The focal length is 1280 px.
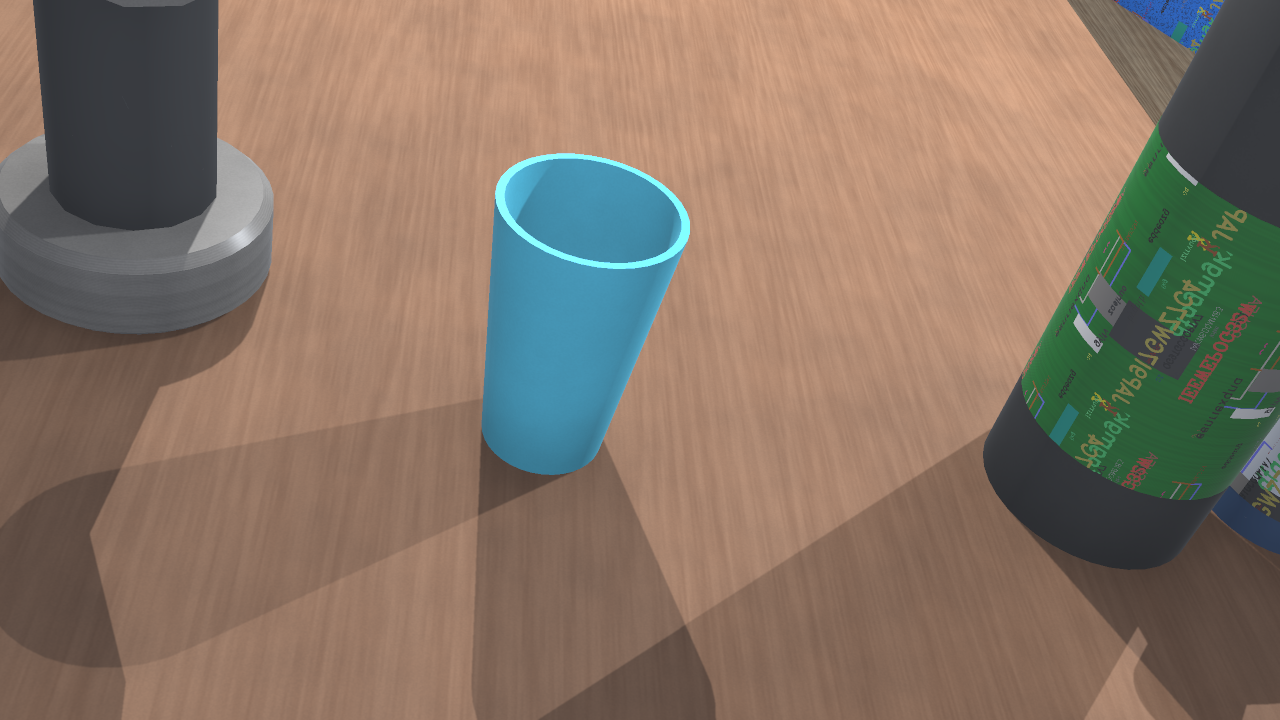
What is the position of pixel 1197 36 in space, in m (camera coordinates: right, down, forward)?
(1.525, -0.885, 3.490)

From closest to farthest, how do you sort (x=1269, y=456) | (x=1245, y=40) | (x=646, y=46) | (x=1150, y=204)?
(x=1245, y=40)
(x=1150, y=204)
(x=1269, y=456)
(x=646, y=46)

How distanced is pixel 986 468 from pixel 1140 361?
9.5cm

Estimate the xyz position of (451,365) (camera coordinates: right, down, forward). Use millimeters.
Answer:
(-74, 2, 499)

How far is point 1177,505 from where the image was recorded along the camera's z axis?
1.549ft

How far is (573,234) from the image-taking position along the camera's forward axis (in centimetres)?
45.6

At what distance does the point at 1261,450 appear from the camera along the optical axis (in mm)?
510

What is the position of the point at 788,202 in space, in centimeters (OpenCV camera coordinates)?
(7.5, -8.0, 64.8)

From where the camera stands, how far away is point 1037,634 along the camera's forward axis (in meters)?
0.458

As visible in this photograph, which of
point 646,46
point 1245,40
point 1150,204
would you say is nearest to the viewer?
point 1245,40

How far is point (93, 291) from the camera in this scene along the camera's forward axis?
0.454 metres

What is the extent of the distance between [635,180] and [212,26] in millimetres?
155

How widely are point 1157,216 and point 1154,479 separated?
0.328 feet

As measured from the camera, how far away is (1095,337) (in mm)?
456

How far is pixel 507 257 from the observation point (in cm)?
40.8

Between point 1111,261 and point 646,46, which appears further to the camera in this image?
point 646,46

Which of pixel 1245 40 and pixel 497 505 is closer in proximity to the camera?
pixel 1245 40

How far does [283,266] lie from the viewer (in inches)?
20.56

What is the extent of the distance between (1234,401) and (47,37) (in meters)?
0.419

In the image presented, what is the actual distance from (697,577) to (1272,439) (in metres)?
0.242

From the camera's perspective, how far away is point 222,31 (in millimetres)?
654

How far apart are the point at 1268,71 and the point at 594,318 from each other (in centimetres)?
21.8

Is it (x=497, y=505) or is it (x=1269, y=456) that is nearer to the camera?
(x=497, y=505)
